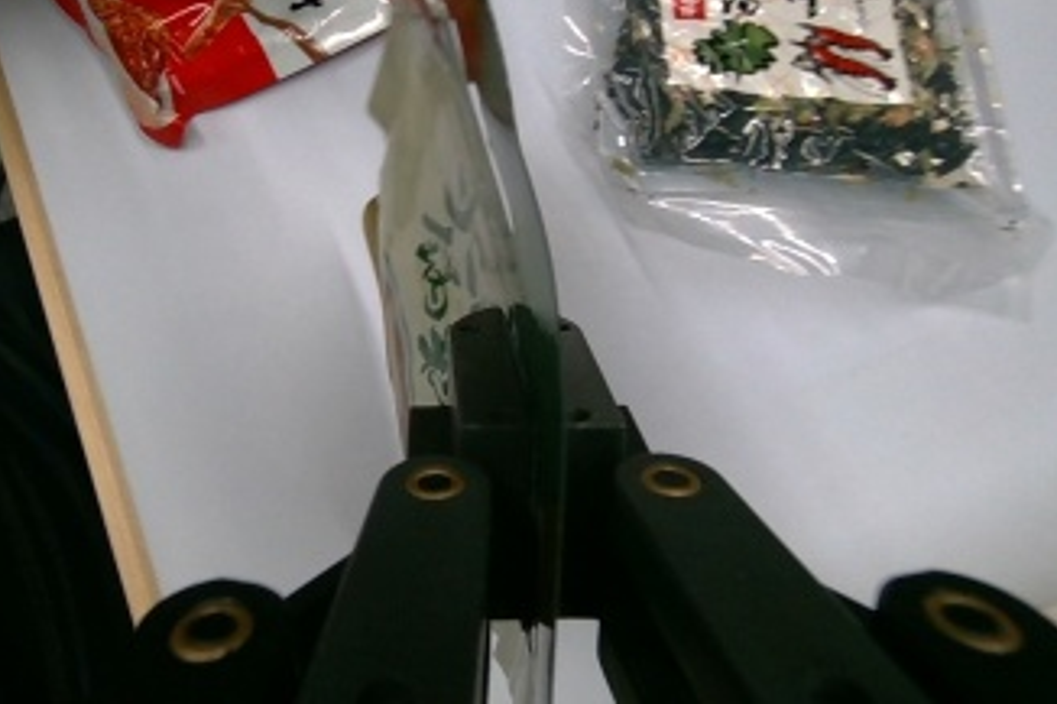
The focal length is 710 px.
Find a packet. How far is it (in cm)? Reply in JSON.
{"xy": [802, 124], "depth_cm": 27.2}
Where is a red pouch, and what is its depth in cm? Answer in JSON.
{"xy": [209, 21], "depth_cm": 27.8}
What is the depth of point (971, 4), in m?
0.298
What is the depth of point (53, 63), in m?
0.293
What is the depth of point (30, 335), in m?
0.325
